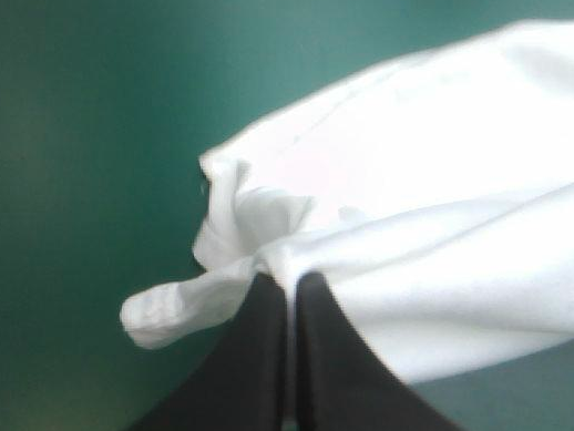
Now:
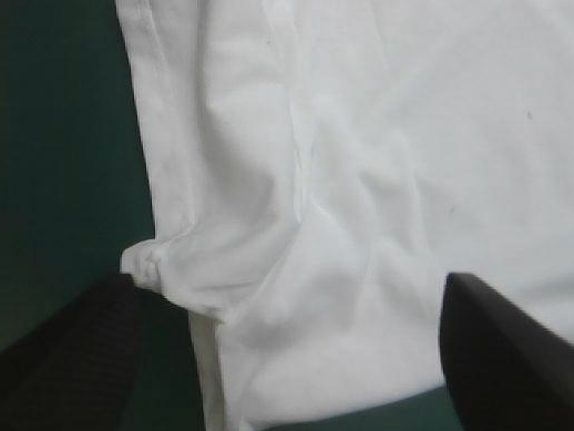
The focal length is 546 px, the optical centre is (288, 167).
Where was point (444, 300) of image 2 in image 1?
on the gripper
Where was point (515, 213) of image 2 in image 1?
out of view
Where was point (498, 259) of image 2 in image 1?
out of view
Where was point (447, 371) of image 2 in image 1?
on the gripper
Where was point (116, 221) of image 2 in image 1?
out of view
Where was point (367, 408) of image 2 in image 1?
out of view
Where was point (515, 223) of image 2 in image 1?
out of view
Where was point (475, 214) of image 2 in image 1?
out of view
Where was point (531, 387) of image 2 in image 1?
on the gripper
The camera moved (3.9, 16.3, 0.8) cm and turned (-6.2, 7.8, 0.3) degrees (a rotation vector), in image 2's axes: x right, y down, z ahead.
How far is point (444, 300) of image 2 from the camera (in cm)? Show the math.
Match in image 1: it moves with the camera, so can't triangulate
Estimated depth ≈ 11.8 cm
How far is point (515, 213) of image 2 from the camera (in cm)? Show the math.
Match in image 1: out of view, so can't triangulate
Estimated depth ≈ 30.0 cm
